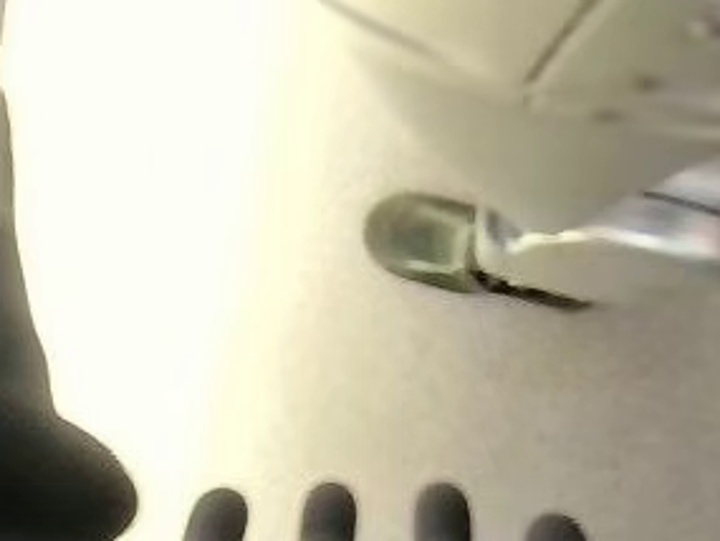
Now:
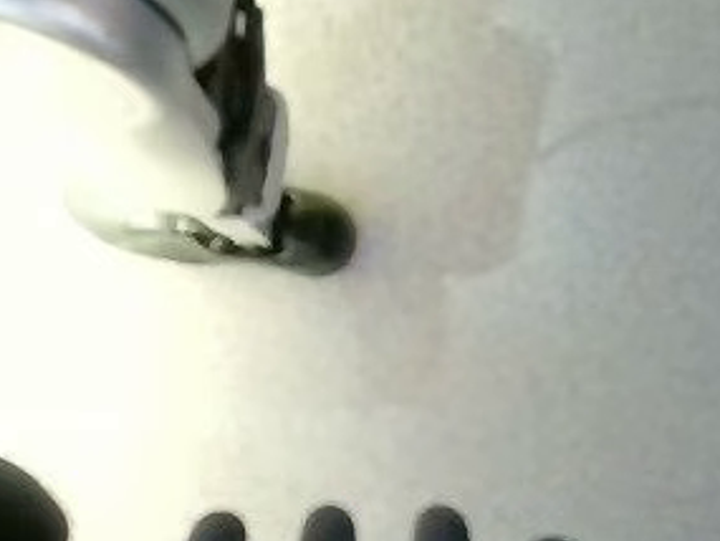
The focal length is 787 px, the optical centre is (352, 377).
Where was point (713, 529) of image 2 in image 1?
out of view
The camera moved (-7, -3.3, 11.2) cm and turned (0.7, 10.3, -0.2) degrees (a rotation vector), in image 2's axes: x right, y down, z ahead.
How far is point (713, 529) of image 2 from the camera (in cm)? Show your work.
In image 1: out of view, so can't triangulate
Estimated depth ≈ 56.8 cm
